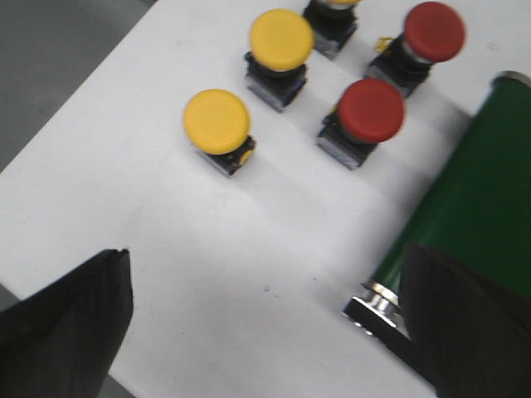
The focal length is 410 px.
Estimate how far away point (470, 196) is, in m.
0.232
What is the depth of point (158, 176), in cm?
29.5
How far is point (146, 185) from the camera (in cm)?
29.4
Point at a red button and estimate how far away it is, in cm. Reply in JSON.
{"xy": [371, 111], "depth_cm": 23.3}
